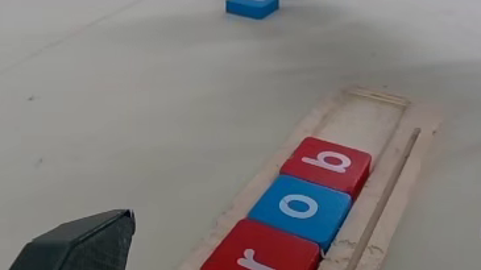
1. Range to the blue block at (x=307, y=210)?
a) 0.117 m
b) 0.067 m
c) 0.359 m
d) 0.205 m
d
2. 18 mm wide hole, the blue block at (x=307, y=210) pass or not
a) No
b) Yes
a
